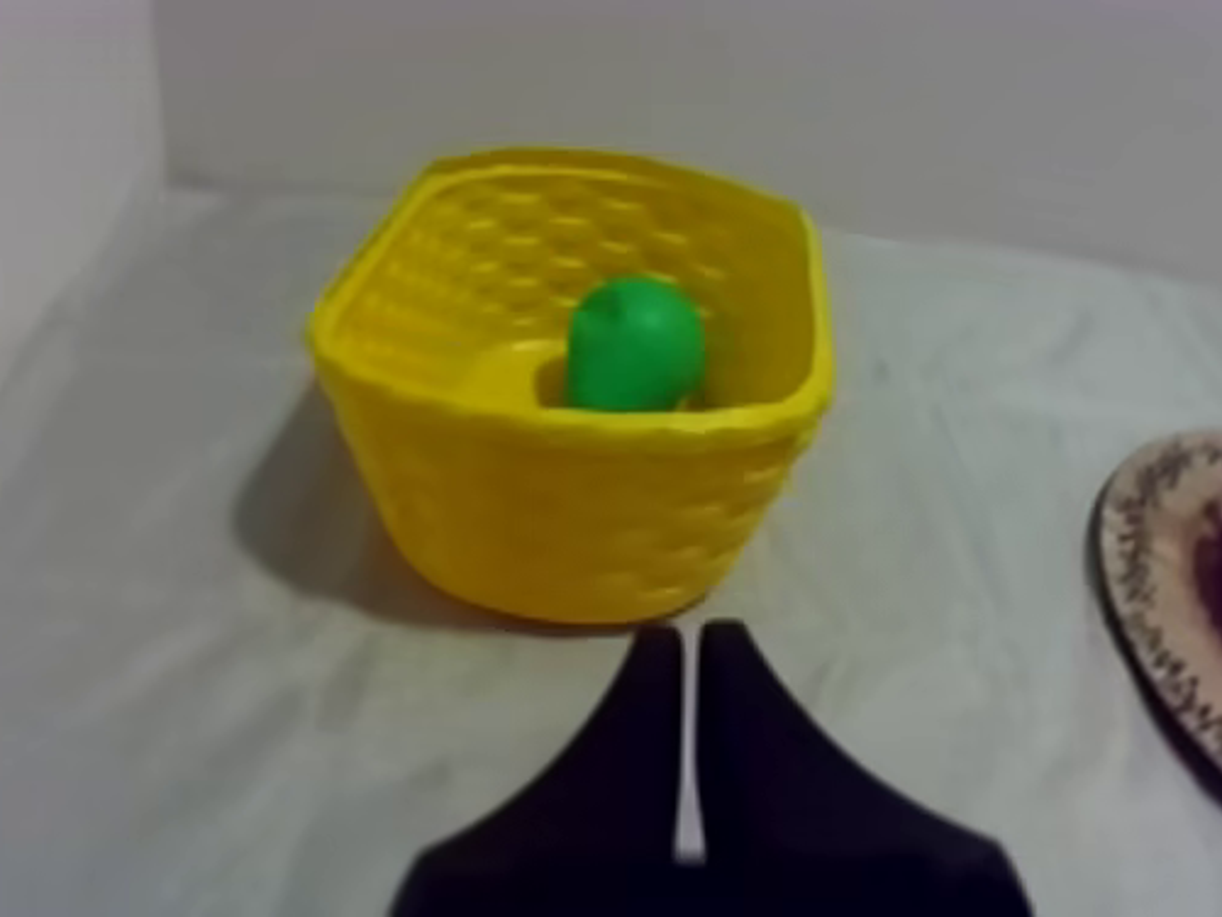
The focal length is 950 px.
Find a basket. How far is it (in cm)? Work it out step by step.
Pixel: (571, 513)
Endpoints: (311, 319), (805, 443)
Size in the image = √((805 - 311)² + (443 - 319)²) = 509 px
Actual size ≈ 18.4 cm
Distance = focal length · actual size / size in the image = 950 · 18.4 / 509 = 34.3 cm
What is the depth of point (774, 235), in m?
0.451
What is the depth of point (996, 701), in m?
0.362
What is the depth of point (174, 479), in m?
0.409
